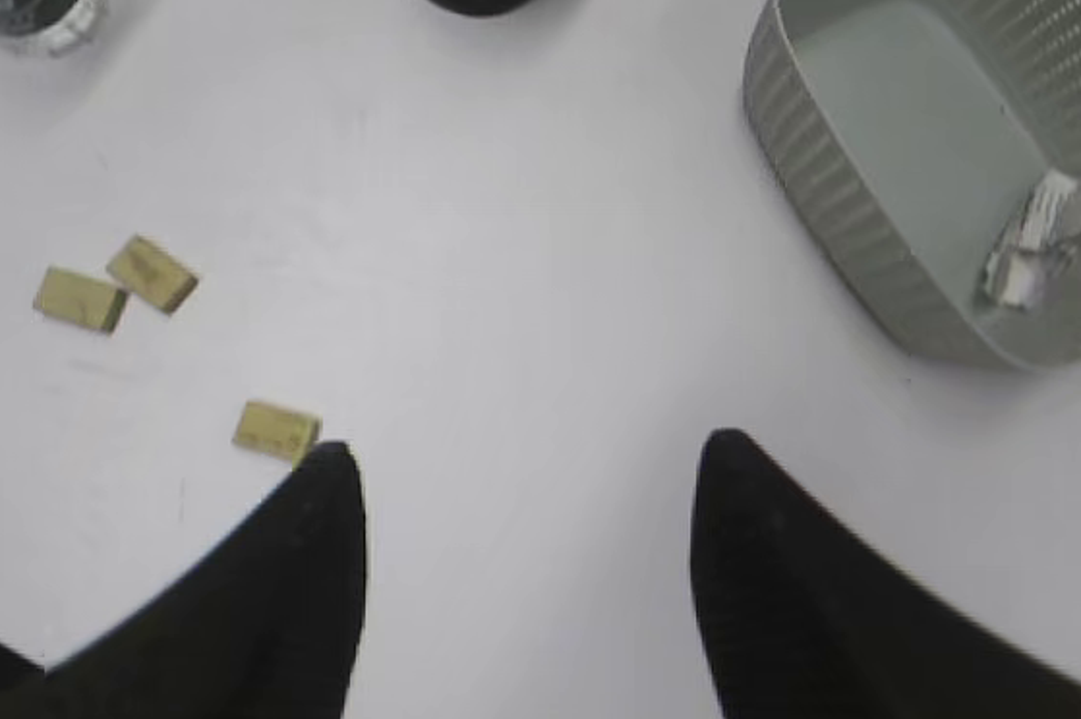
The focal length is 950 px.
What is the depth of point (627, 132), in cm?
46.5
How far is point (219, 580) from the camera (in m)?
0.085
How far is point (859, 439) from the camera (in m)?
0.455
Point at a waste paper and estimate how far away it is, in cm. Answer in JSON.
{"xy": [1043, 236], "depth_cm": 45.2}
